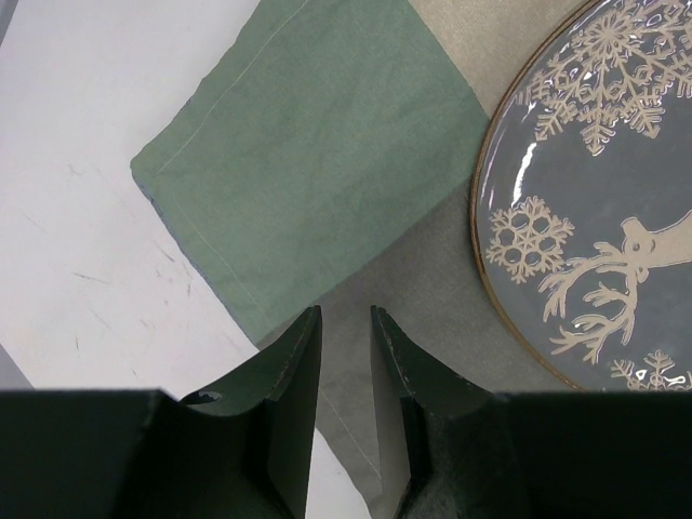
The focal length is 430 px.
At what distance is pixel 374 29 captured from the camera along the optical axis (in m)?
0.227

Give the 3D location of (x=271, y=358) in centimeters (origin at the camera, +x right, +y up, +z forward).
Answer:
(-1.7, -2.1, 9.5)

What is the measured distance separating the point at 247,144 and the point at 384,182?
0.308 ft

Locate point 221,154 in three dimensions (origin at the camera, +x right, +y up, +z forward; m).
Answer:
(-0.084, 0.074, 0.279)

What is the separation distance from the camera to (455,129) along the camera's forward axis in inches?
8.80

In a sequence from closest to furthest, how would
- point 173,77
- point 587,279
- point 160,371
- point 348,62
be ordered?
point 587,279
point 348,62
point 173,77
point 160,371

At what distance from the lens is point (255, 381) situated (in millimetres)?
82

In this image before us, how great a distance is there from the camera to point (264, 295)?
0.298 metres

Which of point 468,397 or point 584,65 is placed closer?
point 468,397

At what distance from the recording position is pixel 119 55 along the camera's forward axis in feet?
0.987

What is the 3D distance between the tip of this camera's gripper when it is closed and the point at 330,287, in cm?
12.6

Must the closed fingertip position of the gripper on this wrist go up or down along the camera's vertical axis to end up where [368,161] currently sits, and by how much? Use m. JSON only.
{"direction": "up", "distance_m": 0.078}

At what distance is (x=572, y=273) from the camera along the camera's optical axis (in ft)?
0.709

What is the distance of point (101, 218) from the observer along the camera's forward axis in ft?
1.141

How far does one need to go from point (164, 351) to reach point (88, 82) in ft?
0.720

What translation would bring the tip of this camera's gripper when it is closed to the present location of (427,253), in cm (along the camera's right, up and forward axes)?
(4.7, 2.4, 9.2)

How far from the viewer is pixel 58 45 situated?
0.321m

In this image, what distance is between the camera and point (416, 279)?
0.814 ft

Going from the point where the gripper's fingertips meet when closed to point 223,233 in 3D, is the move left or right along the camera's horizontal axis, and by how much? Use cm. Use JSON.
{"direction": "left", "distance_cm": 8.6}

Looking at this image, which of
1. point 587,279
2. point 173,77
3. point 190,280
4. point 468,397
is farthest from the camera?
point 190,280

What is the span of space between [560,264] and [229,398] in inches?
7.74

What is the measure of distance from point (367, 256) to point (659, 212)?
15.0cm

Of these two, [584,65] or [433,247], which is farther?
[433,247]

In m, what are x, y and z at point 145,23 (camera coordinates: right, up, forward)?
(-0.139, 0.166, 0.287)

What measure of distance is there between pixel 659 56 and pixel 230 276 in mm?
269

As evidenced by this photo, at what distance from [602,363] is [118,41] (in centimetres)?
37.1

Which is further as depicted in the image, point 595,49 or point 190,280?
point 190,280
